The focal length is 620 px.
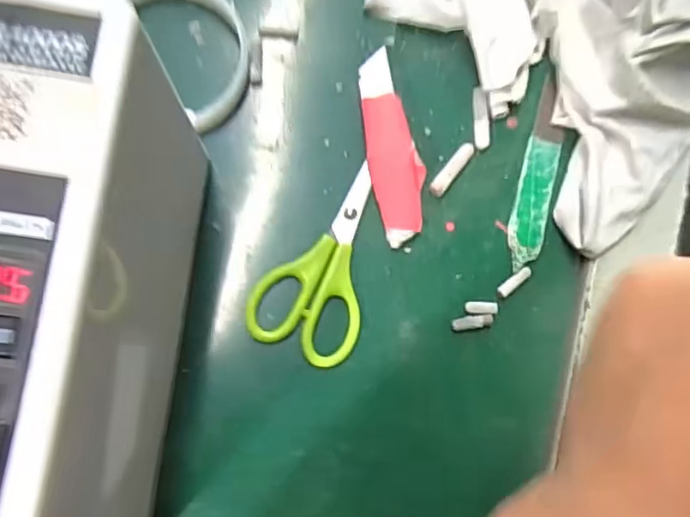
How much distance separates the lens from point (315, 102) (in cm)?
35.8

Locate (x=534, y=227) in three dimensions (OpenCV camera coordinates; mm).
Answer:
(104, -17, 343)

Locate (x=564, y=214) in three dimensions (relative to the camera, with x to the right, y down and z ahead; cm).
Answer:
(12.0, -2.4, 34.1)

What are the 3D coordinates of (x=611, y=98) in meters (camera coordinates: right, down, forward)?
(0.139, -0.084, 0.326)

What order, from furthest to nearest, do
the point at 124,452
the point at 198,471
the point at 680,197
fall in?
the point at 680,197, the point at 198,471, the point at 124,452

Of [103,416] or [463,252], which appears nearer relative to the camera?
[103,416]

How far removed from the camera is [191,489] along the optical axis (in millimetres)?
308

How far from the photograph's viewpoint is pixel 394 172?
33.3cm

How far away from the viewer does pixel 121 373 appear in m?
0.228

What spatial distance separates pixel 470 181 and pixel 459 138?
0.026 m

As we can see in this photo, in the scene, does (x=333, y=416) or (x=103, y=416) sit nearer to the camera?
(x=103, y=416)

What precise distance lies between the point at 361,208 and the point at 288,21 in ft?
0.370

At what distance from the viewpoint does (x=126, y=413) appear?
0.239 metres

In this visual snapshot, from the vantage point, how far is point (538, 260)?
0.341m

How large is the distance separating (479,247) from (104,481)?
0.216 meters

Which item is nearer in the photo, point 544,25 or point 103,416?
point 103,416

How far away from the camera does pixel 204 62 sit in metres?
0.348

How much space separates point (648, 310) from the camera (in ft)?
0.385

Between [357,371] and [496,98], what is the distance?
167 mm

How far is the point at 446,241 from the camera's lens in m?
0.340

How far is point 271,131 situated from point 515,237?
148mm

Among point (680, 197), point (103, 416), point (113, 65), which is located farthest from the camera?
point (680, 197)

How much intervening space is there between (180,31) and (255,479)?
0.787 feet
